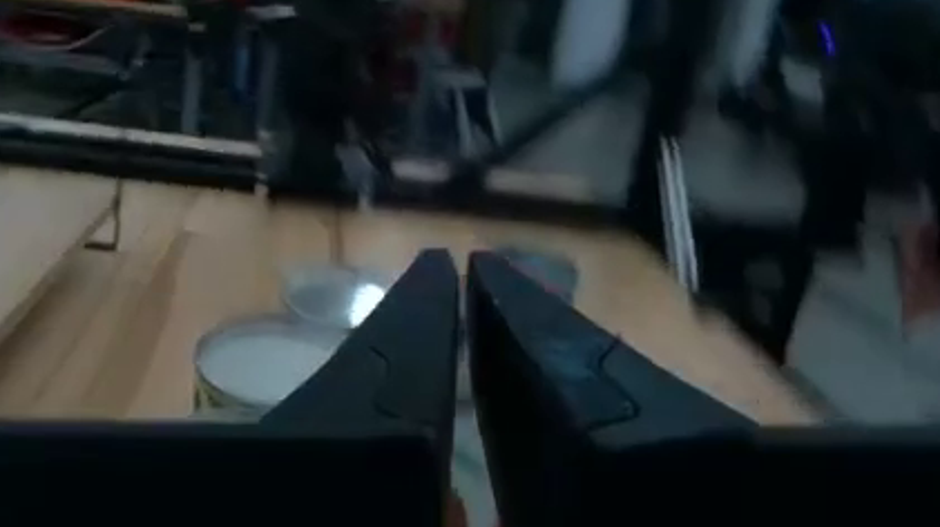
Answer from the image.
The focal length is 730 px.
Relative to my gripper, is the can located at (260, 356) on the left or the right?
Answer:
left
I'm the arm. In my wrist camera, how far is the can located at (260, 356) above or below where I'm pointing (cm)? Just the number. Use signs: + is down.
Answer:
11.9
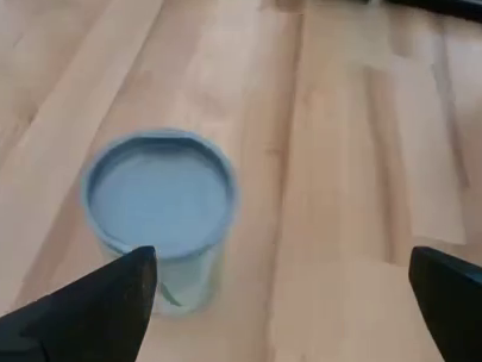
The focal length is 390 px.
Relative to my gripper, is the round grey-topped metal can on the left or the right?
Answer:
left
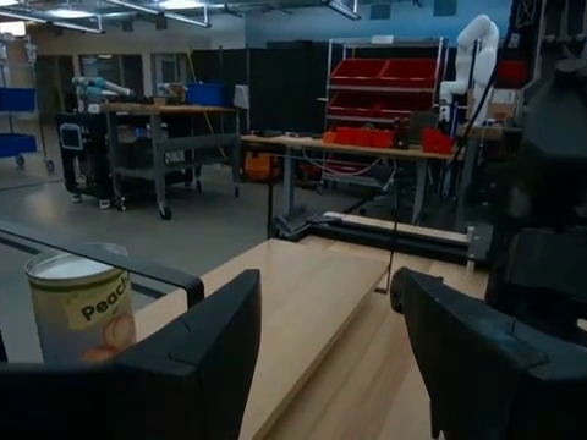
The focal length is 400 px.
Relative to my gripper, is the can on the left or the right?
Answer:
left
